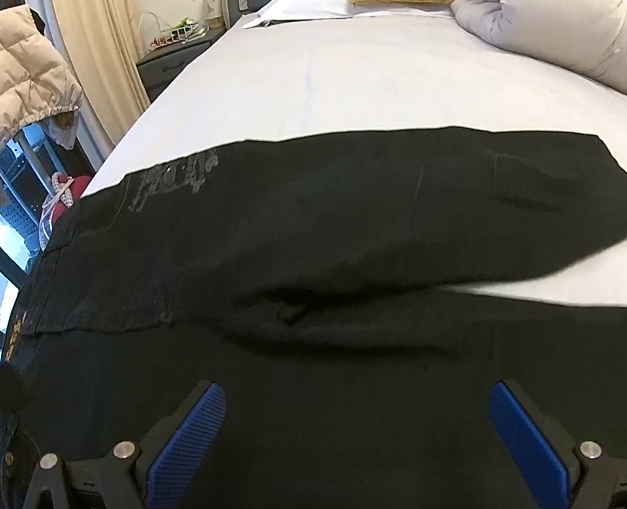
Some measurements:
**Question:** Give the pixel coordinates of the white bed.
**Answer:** (335, 77)

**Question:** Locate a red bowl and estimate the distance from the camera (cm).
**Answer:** can't see any red bowl

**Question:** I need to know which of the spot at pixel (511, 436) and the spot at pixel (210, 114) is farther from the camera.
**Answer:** spot at pixel (210, 114)

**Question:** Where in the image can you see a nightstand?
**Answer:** (172, 56)

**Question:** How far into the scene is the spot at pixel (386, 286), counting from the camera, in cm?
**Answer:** 19.7

